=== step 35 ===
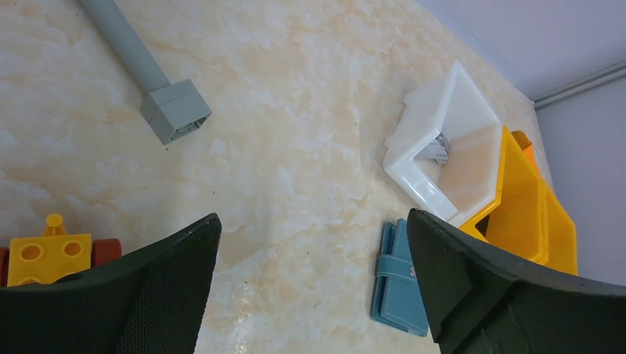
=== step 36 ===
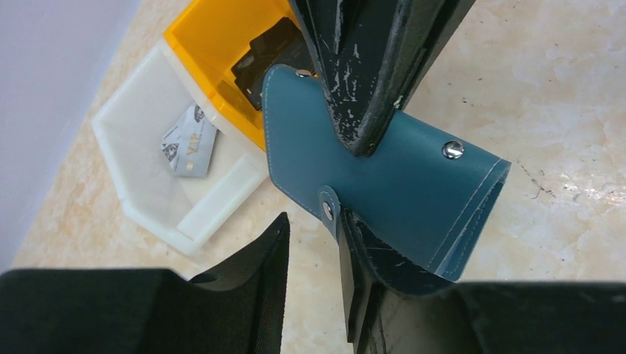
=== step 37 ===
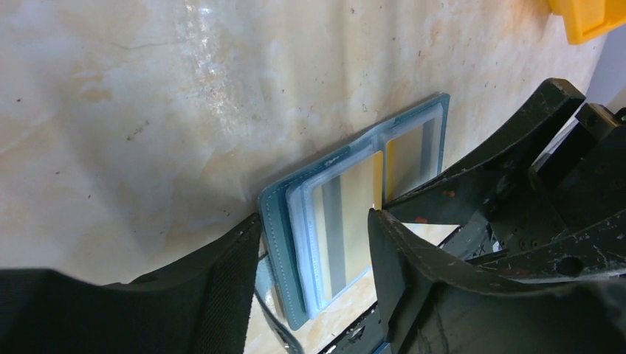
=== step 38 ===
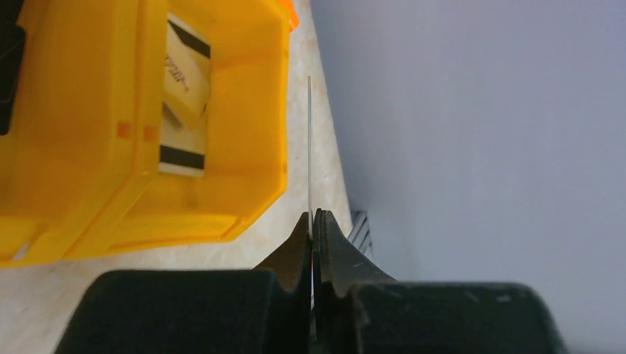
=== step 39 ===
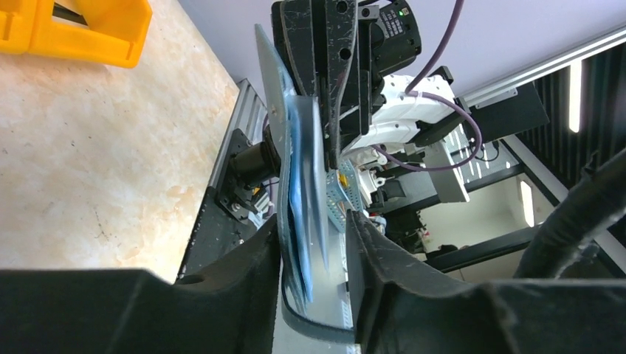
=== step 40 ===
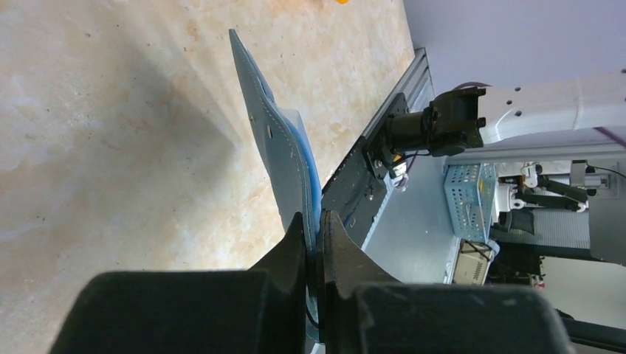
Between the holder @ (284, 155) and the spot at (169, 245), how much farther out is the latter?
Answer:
0.083 metres
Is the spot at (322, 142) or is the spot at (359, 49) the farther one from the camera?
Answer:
the spot at (359, 49)
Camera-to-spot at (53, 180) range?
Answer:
0.173 metres
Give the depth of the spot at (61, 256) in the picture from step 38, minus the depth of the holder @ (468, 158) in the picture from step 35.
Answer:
-0.285 metres
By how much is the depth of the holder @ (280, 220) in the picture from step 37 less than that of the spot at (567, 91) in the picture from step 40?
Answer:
0.223 metres
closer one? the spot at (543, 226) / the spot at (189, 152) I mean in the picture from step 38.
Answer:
the spot at (189, 152)
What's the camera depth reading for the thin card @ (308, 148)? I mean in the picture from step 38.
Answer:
0.426 metres
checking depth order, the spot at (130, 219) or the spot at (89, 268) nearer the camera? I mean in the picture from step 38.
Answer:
the spot at (130, 219)
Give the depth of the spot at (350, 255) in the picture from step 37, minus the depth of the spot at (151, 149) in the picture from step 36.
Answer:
-0.171 metres
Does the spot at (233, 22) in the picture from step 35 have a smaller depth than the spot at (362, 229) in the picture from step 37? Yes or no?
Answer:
no
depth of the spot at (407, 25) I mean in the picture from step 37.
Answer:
0.176 metres
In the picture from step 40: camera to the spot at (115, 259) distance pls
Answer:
0.197 metres
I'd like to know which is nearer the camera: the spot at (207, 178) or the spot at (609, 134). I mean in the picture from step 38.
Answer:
the spot at (207, 178)
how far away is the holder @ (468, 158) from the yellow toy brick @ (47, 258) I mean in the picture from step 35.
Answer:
0.437 metres
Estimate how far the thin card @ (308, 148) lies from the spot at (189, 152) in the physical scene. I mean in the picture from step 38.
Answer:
0.202 metres
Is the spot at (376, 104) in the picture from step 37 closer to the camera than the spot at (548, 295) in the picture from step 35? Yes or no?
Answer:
no
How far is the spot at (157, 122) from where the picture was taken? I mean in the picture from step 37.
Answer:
0.108 metres
